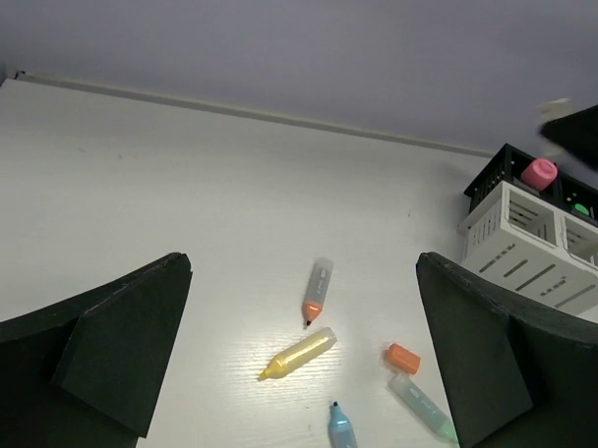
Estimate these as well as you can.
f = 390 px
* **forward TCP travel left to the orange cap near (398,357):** 82 millimeters
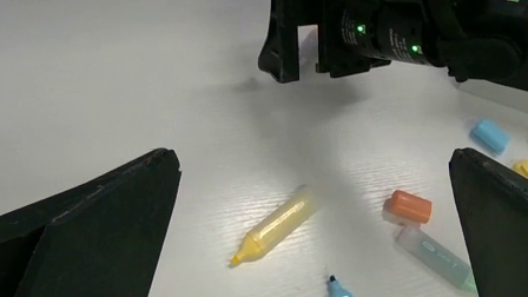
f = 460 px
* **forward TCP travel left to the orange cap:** 127 millimeters
